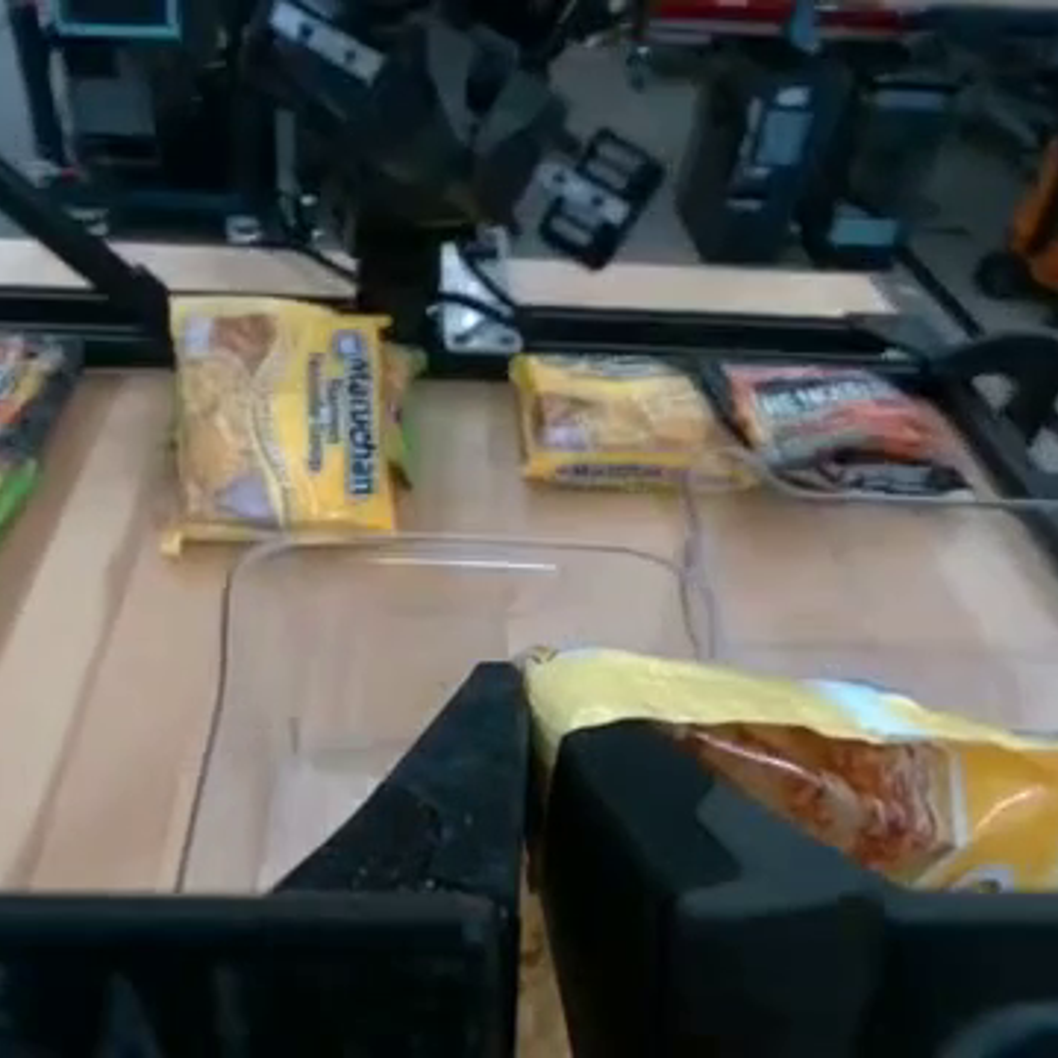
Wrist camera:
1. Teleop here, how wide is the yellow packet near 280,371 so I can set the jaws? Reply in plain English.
The width of the yellow packet near 280,371 is 0.109 m.
